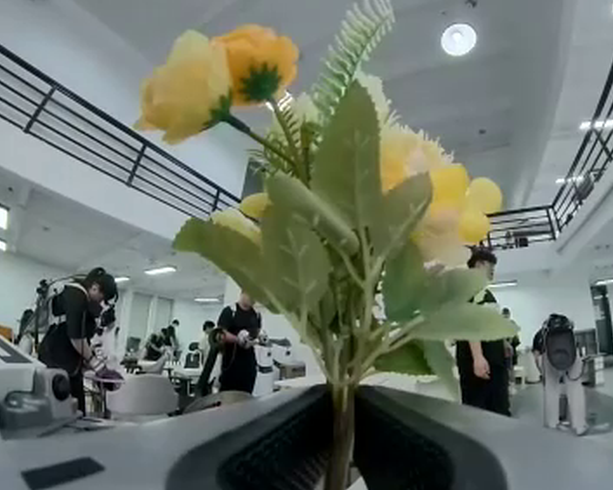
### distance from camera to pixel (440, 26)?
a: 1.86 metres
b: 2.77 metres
b

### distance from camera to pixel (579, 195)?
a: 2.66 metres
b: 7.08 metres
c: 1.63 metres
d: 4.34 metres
a

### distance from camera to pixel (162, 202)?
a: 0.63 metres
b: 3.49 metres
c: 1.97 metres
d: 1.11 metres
b

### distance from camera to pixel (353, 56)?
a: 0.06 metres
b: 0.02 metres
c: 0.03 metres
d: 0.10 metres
d

